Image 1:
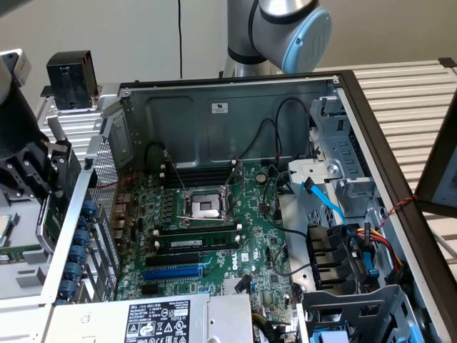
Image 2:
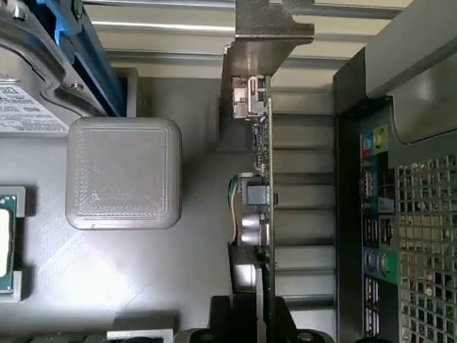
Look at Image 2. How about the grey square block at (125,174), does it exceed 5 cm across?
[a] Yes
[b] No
b
